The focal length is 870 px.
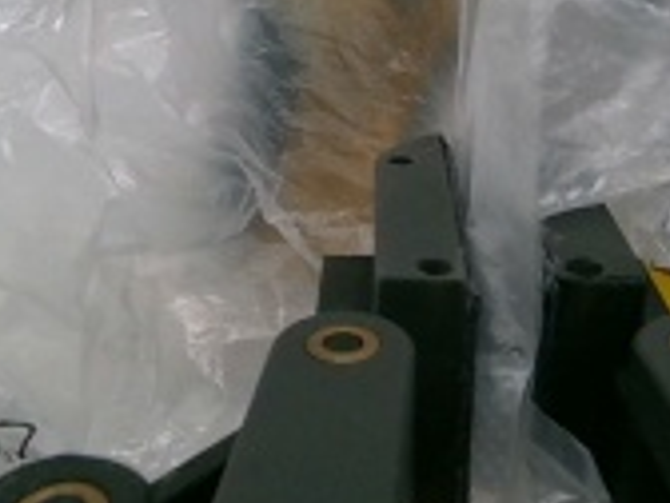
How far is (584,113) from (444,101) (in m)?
0.027

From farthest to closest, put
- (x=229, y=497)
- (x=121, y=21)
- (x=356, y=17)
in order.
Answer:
(x=121, y=21), (x=356, y=17), (x=229, y=497)

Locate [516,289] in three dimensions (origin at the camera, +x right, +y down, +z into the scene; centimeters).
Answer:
(1.9, 0.4, 8.9)

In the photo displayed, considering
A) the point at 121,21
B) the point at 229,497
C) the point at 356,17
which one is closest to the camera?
the point at 229,497

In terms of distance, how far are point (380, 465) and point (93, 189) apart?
0.365ft

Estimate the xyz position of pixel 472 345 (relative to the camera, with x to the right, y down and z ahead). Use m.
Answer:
(0.014, 0.009, 0.085)

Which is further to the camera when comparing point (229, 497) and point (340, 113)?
point (340, 113)

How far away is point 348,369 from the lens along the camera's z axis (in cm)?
7.1

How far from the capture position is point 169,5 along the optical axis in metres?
0.144

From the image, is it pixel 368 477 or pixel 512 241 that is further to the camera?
pixel 512 241

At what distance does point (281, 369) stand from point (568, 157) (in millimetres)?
46

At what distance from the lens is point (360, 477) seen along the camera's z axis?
0.197 ft

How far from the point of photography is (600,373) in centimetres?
8.4

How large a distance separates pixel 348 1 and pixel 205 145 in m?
0.034

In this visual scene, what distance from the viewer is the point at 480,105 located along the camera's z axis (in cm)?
9.6

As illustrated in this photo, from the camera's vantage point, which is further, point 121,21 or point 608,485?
point 121,21

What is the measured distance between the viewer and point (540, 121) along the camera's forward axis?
0.097m

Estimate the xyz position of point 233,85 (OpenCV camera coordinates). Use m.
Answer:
(-0.016, -0.027, 0.139)

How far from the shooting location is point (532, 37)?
0.313 ft

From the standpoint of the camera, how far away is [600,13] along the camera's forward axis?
0.098 meters

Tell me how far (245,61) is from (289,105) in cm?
1.1

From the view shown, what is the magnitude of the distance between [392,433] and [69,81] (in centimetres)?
11.4

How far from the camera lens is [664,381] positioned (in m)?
0.069
